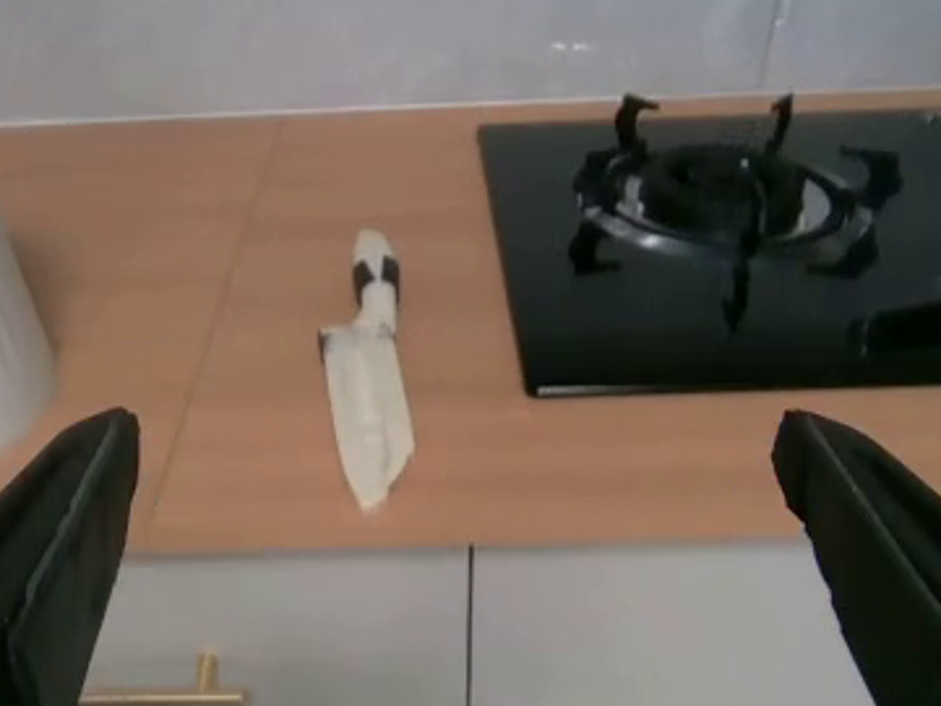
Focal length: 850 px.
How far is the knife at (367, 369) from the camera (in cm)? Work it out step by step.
Physical size ≈ 3.9 cm
Endpoints: (327, 373), (397, 367)
Apparent size = √((397 − 327)² + (373 − 367)²) = 70 px
Distance = focal length × physical size ÷ apparent size = 850 × 3.9 ÷ 70 = 47.4 cm
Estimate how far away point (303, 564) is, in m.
0.417
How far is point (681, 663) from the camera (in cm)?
49.4
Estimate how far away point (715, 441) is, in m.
0.430
